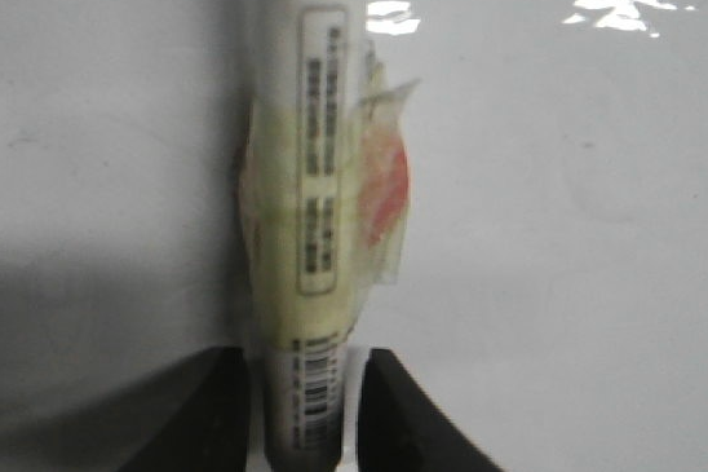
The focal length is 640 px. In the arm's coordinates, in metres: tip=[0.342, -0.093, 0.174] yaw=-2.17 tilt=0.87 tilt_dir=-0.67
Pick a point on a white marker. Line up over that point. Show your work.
White marker: pixel (313, 188)
Going straight down, the gripper lands at: (305, 394)
Gap right in the image ~ -0.005 m
Gap up in the image ~ 0.016 m
Image right, in the arm's axes = (cos(yaw), sin(yaw)) = (cos(-2.17), sin(-2.17)) = (-0.564, -0.826)
Image up, in the arm's axes = (-sin(yaw), cos(yaw)) = (0.826, -0.564)
Move = gap right * image right + gap up * image up = -0.005 * (-0.564, -0.826) + 0.016 * (0.826, -0.564) = (0.016, -0.005) m
Goal = tip + move = (0.342, -0.093) + (0.016, -0.005) = (0.358, -0.098) m
Length of the move = sqrt(0.016**2 + (-0.005)**2) = 0.017 m
Already lined up (within 0.02 m)? 0.017 < 0.02, so yes
